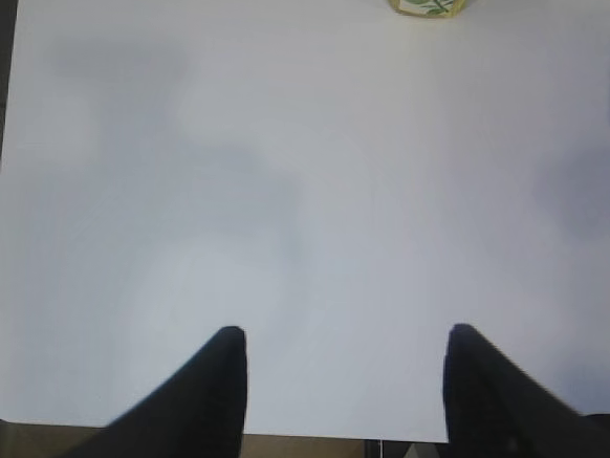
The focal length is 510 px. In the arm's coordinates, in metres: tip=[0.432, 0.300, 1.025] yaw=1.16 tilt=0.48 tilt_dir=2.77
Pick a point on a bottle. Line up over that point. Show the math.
Bottle: pixel (443, 8)
Going straight down, the gripper lands at: (348, 307)
Offset right in the image: about 0.069 m
Offset up in the image: about 0.219 m
Image right, in the arm's axes = (cos(yaw), sin(yaw)) = (cos(1.16), sin(1.16)) = (0.399, 0.917)
Image up, in the arm's axes = (-sin(yaw), cos(yaw)) = (-0.917, 0.399)
Move = offset right * image right + offset up * image up = 0.069 * (0.399, 0.917) + 0.219 * (-0.917, 0.399) = (-0.173, 0.151) m
Goal = tip + move = (0.432, 0.300) + (-0.173, 0.151) = (0.259, 0.451) m
Distance to move = sqrt((-0.173)^2 + 0.151^2) = 0.230 m
Lined up already (within 0.02 m)? 0.230 >= 0.02, so no
